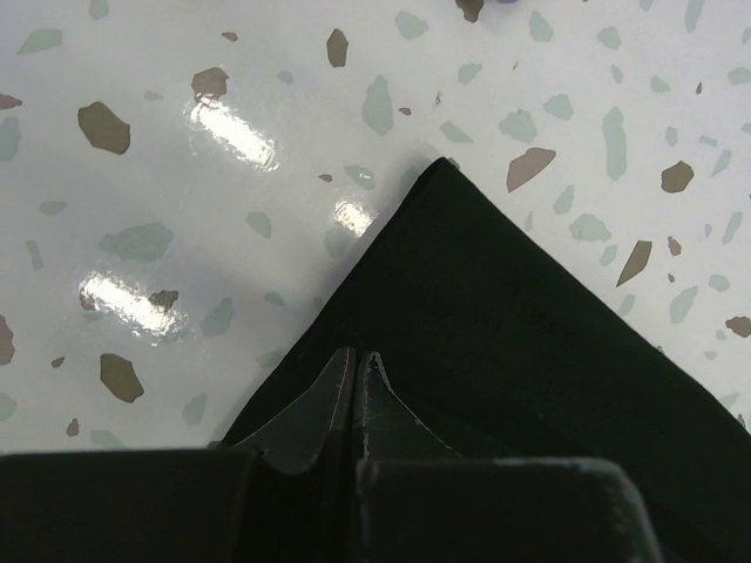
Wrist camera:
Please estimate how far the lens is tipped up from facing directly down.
15 degrees
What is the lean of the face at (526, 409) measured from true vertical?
88 degrees
